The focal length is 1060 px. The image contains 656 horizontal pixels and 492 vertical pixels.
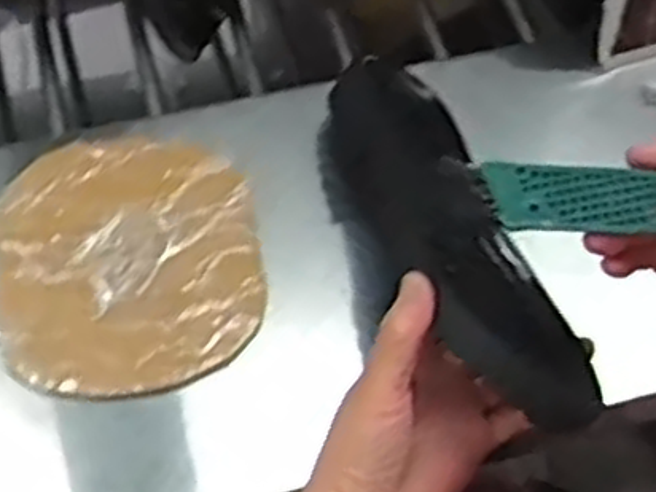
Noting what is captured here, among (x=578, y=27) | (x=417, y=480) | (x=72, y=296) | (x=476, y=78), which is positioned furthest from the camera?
(x=578, y=27)

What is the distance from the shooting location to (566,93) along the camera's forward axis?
0.671m

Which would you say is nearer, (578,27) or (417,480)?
(417,480)

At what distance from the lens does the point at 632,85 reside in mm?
665

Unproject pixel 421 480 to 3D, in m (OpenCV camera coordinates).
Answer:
(0.044, 0.110, 0.498)

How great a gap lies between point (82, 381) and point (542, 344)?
0.237m

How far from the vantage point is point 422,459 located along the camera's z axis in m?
0.504

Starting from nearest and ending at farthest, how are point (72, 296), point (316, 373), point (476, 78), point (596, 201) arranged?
point (596, 201) < point (72, 296) < point (476, 78) < point (316, 373)

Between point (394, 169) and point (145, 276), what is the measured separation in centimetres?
14.5

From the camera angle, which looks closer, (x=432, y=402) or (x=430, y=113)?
(x=432, y=402)

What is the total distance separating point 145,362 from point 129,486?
43.7 cm

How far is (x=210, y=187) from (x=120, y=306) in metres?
0.087

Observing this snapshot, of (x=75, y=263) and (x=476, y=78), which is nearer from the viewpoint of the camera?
(x=75, y=263)

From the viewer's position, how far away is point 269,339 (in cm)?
93.3

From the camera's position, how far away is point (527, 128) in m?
0.681

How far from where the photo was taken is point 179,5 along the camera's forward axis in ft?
2.281

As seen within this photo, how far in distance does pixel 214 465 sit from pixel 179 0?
442mm

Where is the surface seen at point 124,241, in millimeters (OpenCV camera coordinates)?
(-111, -3, 578)

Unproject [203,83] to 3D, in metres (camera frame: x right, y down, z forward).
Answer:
(-0.119, -0.154, 1.000)

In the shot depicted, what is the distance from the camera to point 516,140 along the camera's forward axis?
685 millimetres

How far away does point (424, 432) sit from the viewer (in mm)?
509

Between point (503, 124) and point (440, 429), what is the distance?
0.247 metres

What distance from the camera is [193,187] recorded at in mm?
601
